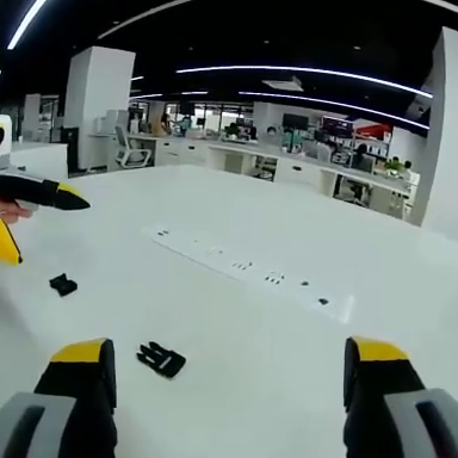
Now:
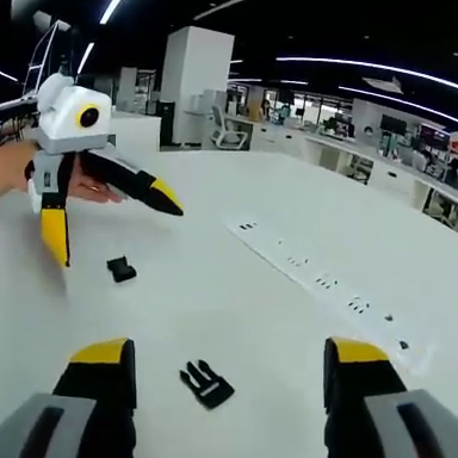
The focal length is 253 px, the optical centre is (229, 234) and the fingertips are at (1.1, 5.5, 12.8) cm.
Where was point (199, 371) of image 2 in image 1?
[152, 350]
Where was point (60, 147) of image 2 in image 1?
out of view
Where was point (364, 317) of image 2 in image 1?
[281, 286]
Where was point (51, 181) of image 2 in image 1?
out of view
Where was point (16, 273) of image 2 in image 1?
out of view
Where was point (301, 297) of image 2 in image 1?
[225, 282]
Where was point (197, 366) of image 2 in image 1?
[149, 347]
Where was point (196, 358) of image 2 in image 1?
[147, 340]
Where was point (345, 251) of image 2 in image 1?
[256, 238]
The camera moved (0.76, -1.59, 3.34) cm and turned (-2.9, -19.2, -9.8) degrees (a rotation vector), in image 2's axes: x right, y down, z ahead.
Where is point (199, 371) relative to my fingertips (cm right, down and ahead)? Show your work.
In image 1: (152, 350)
Lens distortion: large, but it has little effect on this depth
With the camera's turn undone = (152, 350) rotated by (2.9, 19.2, 9.8) degrees = (223, 323)
Parallax in y = 323 − 371 = -48 px
Pixels from centre = 323 − 234 = 89 px
Depth = (focal length × move down − pixels from centre × move ahead) ÷ parallax = (253 × (-1.59) − 89 × 3.34) ÷ (-48) = (-402.27 − 297.26) ÷ (-48) = -699.53 ÷ (-48) = 14.6 cm
Right of the camera ≈ -1.9 cm
Down from the camera ≈ 8.9 cm
Offset = (right, down, depth) − fingertips = (-1.9, 8.9, 14.6) − (1.1, 5.5, 12.8) = (-3.0, 3.4, 1.8) cm
Would the fingertips close on that exact spot? no
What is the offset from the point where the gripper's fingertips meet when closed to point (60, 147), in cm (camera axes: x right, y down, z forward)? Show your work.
In image 1: out of view, so can't triangulate
Depth by eye ≈ 19.9 cm
Right of the camera ≈ -16.8 cm
Down from the camera ≈ -8.7 cm
Offset = (right, down, depth) − fingertips = (-16.8, -8.7, 19.9) − (1.1, 5.5, 12.8) = (-17.9, -14.2, 7.1) cm
Would the fingertips close on that exact spot? no
